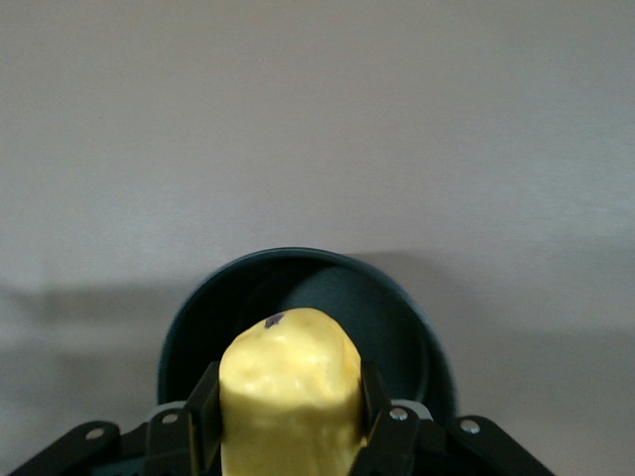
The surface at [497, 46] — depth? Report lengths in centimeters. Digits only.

26.2

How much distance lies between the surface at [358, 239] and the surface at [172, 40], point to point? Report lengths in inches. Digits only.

8.9

